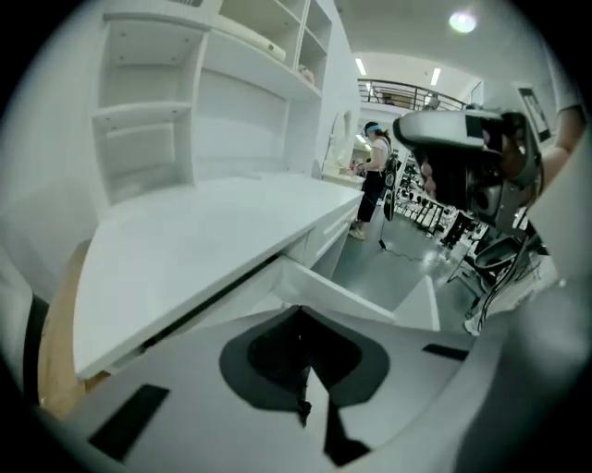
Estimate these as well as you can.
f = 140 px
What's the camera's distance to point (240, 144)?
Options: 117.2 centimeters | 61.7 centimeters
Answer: 61.7 centimeters
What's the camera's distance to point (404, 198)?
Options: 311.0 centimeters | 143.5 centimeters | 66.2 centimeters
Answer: 311.0 centimeters
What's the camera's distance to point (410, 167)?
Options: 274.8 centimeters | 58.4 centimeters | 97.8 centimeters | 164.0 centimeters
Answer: 274.8 centimeters
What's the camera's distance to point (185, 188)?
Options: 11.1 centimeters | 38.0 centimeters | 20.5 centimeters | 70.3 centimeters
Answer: 38.0 centimeters
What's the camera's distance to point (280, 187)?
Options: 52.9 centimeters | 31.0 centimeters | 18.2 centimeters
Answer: 52.9 centimeters
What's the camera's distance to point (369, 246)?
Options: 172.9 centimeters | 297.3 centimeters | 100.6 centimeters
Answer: 172.9 centimeters
